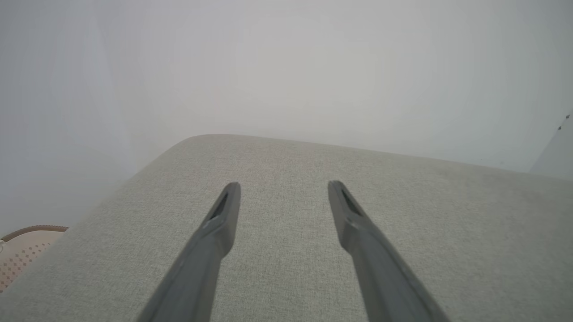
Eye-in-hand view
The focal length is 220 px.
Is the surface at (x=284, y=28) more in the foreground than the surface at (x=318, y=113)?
yes
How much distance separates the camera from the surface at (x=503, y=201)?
32.9 cm
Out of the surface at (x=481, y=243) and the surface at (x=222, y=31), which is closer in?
the surface at (x=481, y=243)
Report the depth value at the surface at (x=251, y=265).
22.3 cm
